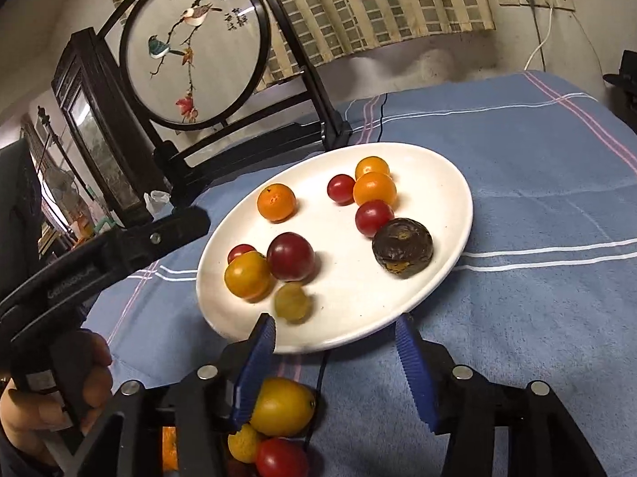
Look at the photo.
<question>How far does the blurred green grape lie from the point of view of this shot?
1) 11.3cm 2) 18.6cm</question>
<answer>2)</answer>
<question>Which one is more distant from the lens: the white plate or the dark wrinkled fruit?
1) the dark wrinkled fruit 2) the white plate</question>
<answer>2)</answer>
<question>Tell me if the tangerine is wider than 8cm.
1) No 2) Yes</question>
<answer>1)</answer>
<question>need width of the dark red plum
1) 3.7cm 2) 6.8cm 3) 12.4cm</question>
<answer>1)</answer>
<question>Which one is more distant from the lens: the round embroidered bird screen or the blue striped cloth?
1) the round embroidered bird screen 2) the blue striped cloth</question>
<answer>1)</answer>
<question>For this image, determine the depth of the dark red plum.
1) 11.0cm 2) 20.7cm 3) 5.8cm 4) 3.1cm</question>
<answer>2)</answer>
